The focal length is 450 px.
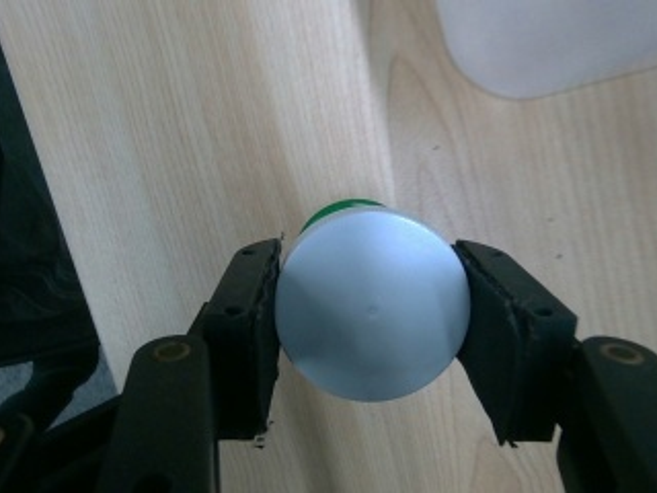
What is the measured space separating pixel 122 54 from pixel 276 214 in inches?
3.05

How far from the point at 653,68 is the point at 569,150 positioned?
0.040 metres

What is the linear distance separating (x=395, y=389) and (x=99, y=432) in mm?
51

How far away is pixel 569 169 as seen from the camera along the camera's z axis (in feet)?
0.528

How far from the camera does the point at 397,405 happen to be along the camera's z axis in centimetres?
17.2

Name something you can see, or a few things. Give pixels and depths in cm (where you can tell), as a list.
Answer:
- clear box (590, 40)
- small round container (370, 302): 8.4 cm

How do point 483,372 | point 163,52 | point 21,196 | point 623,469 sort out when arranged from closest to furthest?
1. point 623,469
2. point 483,372
3. point 163,52
4. point 21,196

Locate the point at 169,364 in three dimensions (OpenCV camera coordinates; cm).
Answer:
(-2.4, 1.8, 6.6)

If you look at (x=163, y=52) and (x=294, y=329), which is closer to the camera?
(x=294, y=329)

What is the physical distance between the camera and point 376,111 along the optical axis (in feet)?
0.520

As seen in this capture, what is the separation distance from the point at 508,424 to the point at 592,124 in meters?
0.129

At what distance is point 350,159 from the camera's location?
0.161 meters

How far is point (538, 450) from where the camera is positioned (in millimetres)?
175

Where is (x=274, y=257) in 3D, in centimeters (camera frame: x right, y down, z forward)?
(-1.2, 0.2, 9.7)

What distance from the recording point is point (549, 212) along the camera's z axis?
163mm

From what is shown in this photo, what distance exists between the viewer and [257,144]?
0.524 ft

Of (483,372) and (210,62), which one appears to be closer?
(483,372)

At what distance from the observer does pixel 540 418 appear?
0.074 m
